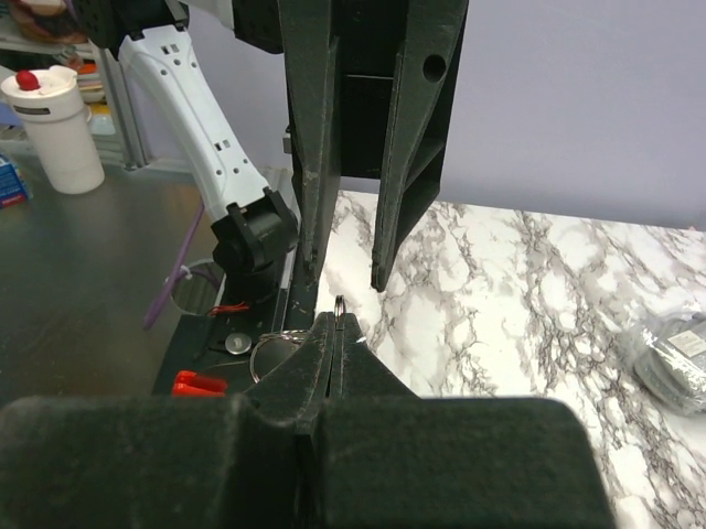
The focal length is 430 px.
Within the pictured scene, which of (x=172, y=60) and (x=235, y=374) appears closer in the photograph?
(x=172, y=60)

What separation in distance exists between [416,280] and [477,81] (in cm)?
31.8

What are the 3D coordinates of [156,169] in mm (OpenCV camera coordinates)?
(-342, -168, 738)

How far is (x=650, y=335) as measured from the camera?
21.21 inches

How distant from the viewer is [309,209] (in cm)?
15.3

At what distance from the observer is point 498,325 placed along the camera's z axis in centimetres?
58.4

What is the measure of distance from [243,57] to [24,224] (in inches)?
15.60

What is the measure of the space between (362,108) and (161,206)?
57.2 centimetres

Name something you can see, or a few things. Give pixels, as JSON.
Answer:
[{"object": "thin silver ring", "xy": [339, 305]}]

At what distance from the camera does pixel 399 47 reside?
16.4 centimetres

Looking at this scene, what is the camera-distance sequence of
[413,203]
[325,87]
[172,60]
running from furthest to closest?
1. [172,60]
2. [413,203]
3. [325,87]

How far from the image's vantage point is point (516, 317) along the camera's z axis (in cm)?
59.8

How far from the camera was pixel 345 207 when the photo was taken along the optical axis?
0.726 metres

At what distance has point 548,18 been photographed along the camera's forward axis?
59.4 cm

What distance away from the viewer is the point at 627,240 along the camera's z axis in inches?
29.61

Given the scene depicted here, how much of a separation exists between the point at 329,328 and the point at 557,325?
21.80 inches

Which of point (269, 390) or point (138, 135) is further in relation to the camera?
point (138, 135)

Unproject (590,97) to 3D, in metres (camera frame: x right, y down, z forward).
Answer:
(0.366, -0.264, 0.668)
